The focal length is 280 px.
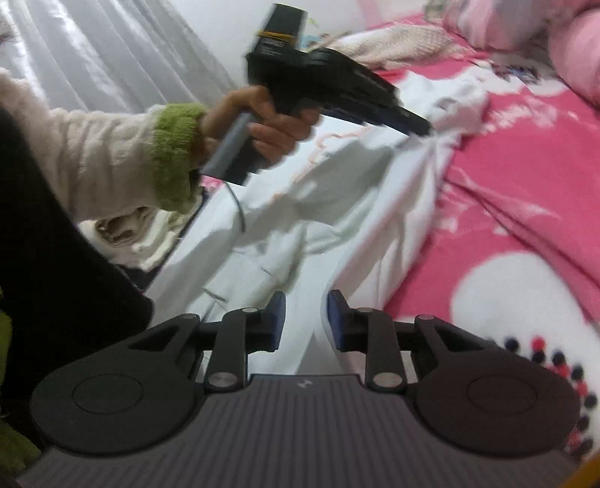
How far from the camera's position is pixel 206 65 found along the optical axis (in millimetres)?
1464

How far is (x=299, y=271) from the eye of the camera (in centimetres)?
25.5

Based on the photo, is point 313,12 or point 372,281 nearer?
point 372,281

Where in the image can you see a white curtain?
[93,49]

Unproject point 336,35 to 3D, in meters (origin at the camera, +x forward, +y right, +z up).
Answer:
(1.305, 0.183, 1.109)

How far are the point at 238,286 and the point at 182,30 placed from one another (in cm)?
178.4

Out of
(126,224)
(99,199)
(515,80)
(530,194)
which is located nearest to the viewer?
(530,194)

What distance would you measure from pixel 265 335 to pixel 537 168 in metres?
0.255

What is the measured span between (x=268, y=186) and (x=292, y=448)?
394 millimetres

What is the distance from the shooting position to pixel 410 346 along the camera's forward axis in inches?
3.32

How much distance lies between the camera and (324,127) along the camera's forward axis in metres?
0.479

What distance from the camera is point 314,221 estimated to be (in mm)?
288

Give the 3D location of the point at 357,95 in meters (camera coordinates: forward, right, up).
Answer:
(0.217, 0.045, 0.116)

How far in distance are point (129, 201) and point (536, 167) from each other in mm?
408

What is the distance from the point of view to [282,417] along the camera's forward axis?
45 mm

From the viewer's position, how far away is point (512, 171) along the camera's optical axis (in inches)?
7.73

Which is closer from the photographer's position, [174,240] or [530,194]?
[530,194]

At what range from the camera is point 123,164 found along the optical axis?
9.32 inches
